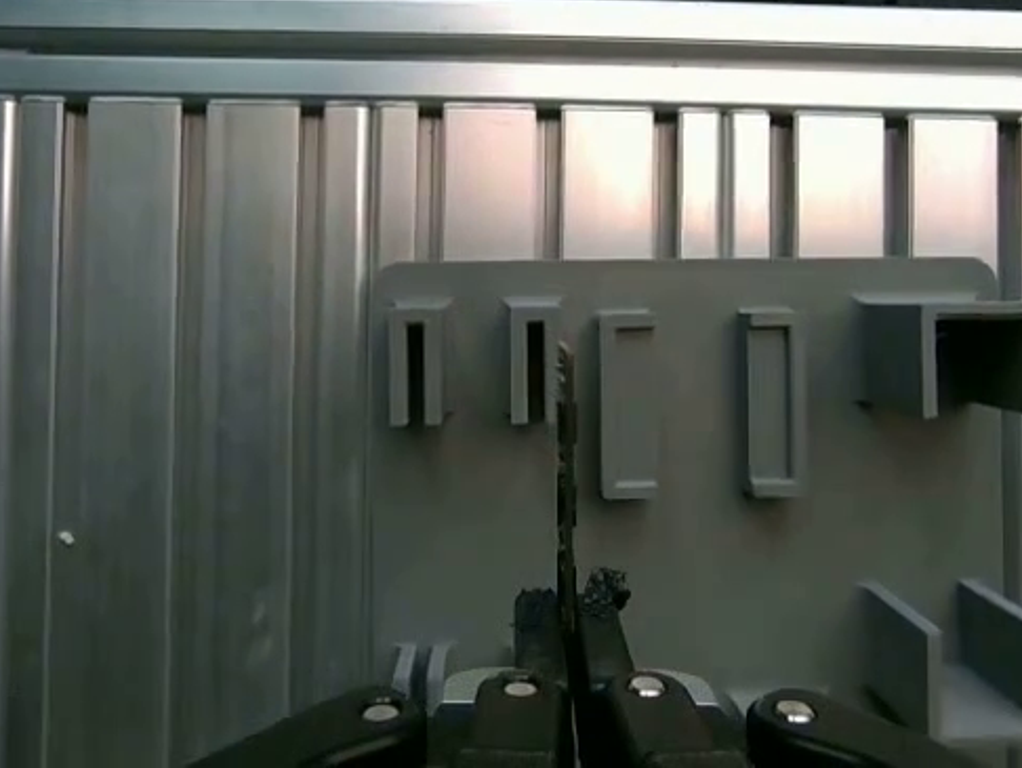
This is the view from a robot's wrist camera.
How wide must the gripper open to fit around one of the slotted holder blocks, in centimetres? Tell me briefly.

1.8 cm wide.

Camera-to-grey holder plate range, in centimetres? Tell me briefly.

The grey holder plate sits about 27.2 cm away.

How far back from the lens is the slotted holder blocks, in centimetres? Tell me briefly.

About 26.5 cm.

